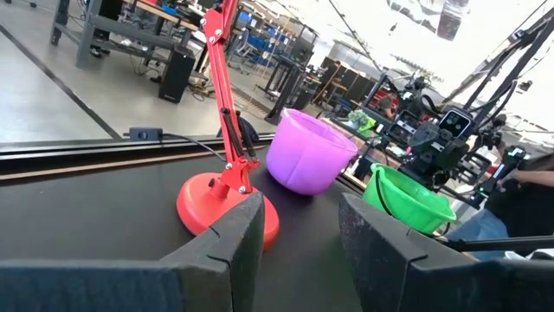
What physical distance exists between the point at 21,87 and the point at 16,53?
78.5 centimetres

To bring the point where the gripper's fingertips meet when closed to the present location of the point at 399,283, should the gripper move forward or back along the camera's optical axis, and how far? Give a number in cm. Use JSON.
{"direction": "back", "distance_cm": 4.5}

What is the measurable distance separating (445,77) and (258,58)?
3.659m

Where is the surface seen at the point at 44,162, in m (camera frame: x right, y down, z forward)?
(-0.268, 0.005, 0.317)

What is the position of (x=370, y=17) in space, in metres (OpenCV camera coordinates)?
(1.786, -2.724, 5.397)

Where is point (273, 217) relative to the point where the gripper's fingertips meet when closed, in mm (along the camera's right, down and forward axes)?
(-17, 68, 306)

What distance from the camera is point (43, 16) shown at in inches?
149.43

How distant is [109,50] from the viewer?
3.712 m

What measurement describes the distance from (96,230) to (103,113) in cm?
245.2

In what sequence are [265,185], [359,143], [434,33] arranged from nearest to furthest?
[265,185]
[359,143]
[434,33]

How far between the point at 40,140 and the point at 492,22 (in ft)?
20.290

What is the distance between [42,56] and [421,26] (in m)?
5.736

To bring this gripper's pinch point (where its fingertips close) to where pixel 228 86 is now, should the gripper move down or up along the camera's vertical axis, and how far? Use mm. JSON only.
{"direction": "up", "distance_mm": 121}

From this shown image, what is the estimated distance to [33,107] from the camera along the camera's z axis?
194.8cm

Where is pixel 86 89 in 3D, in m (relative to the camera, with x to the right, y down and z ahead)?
(-1.773, -0.634, 2.564)

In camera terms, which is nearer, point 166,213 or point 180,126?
point 166,213

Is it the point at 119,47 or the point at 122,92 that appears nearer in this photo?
the point at 122,92

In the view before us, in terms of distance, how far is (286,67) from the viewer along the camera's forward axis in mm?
5417

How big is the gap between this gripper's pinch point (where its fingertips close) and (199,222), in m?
0.260

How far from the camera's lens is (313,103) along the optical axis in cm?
576.5

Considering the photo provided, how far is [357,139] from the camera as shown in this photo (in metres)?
1.816

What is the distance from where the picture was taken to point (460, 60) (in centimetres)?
508.3

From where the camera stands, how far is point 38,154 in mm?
313

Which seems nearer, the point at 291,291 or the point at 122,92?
the point at 291,291

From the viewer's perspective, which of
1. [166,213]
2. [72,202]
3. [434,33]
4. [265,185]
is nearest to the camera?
[72,202]

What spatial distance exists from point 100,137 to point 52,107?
1.490 ft

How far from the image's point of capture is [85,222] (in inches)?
11.21
